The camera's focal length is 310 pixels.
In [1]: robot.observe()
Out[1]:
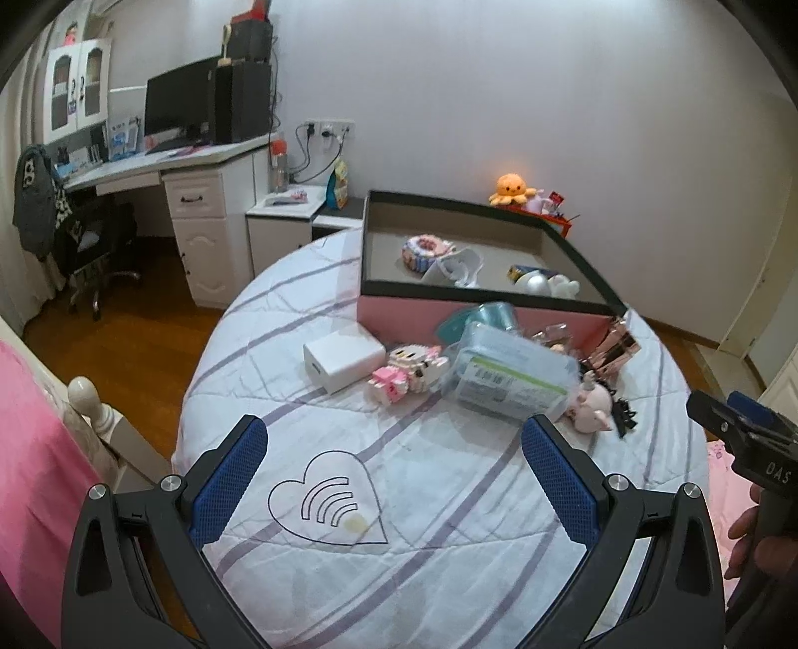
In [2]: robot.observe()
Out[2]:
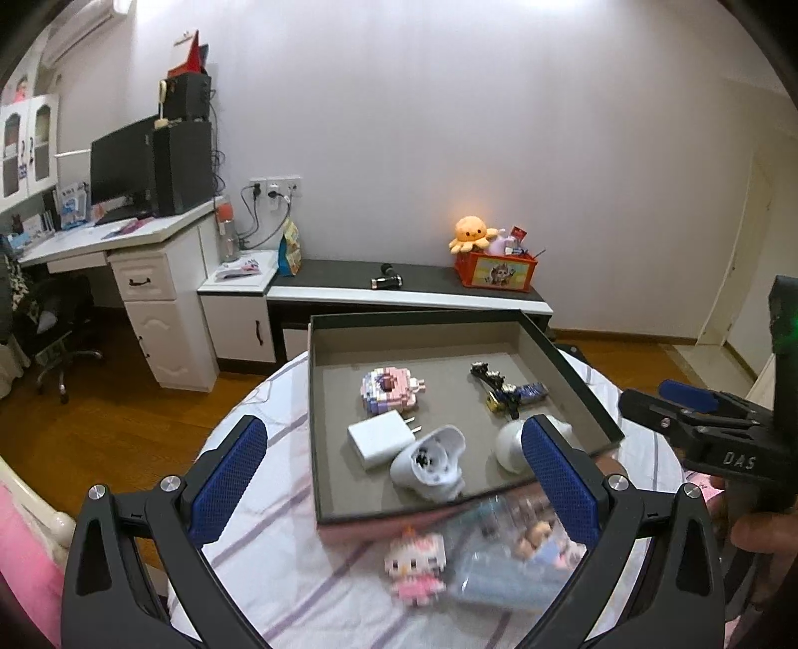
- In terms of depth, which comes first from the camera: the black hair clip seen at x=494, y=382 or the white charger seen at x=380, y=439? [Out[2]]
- the white charger
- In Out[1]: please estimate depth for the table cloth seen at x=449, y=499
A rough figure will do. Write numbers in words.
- sixteen centimetres
